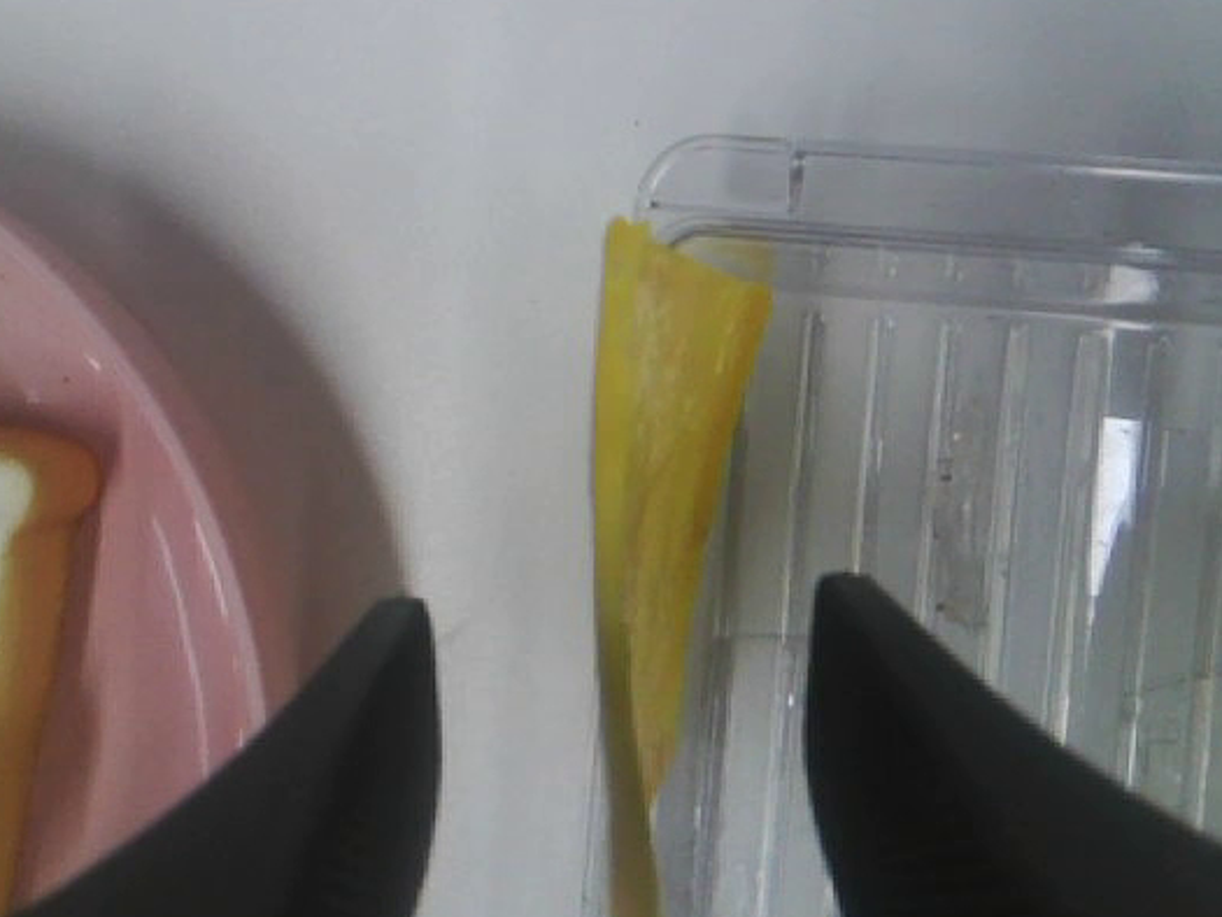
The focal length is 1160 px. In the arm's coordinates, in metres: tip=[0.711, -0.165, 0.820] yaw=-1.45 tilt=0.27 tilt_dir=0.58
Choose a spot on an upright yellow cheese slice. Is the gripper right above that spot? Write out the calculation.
Upright yellow cheese slice: pixel (671, 436)
Going straight down, the gripper lands at: (612, 633)
Offset right in the image ≈ 0.005 m
Offset up in the image ≈ 0.019 m
Image right, in the arm's axes = (cos(yaw), sin(yaw)) = (cos(-1.45), sin(-1.45)) = (0.121, -0.993)
Image up, in the arm's axes = (-sin(yaw), cos(yaw)) = (0.993, 0.121)
Move = offset right · image right + offset up · image up = 0.005 · (0.121, -0.993) + 0.019 · (0.993, 0.121) = (0.019, -0.003) m
Target = tip + move = (0.711, -0.165) + (0.019, -0.003) = (0.730, -0.168) m
Distance to move = √(0.019² + (-0.003)²) = 0.019 m
Lined up (within 0.02 m)? 0.019 < 0.02, so yes
